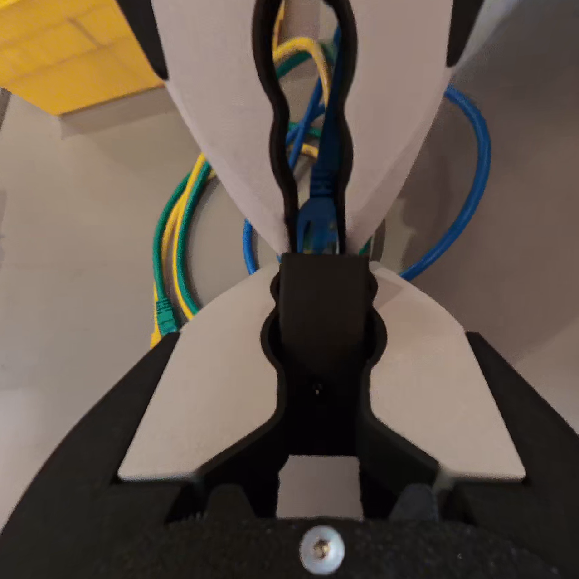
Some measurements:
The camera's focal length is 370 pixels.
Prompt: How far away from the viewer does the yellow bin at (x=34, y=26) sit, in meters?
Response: Depth: 0.303 m.

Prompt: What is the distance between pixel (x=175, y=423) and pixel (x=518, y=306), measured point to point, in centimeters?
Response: I get 18.1 cm.

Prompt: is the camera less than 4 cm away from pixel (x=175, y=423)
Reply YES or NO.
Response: NO

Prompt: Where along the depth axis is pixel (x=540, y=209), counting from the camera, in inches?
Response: The camera is 7.4 in from pixel (x=540, y=209).

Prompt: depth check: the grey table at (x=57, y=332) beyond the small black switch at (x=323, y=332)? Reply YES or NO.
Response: YES

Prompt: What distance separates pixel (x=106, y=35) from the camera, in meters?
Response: I'd say 0.306 m.

